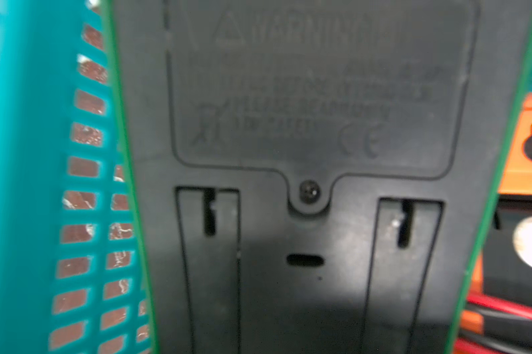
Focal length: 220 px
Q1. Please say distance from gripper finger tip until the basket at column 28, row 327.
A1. 8.5 centimeters

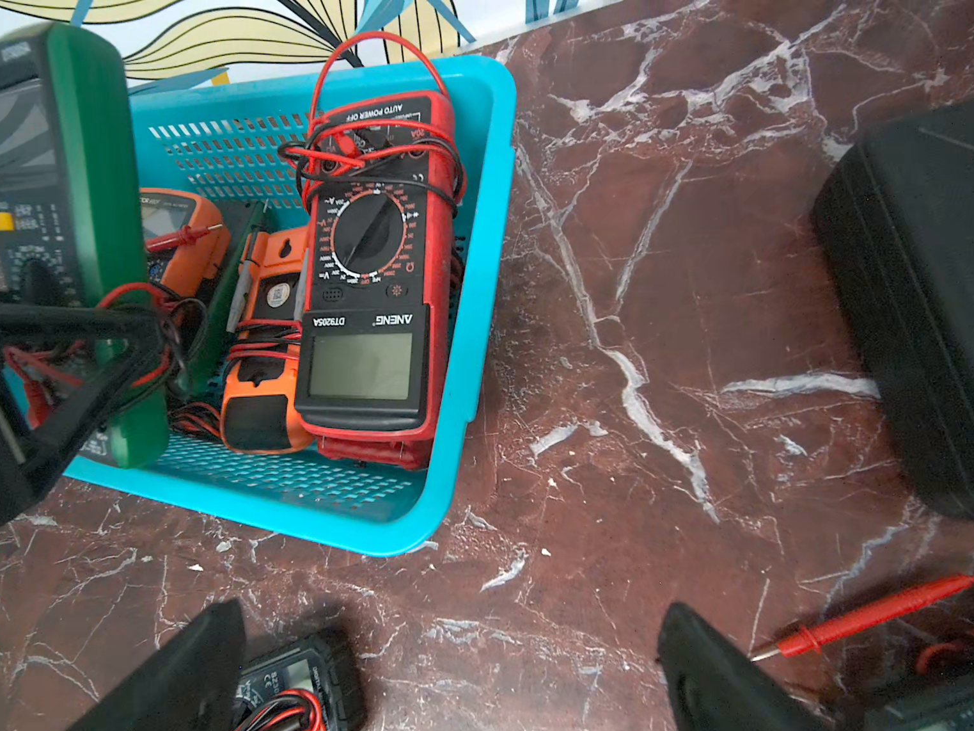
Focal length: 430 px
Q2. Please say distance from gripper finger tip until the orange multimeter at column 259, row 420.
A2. 24.0 centimeters

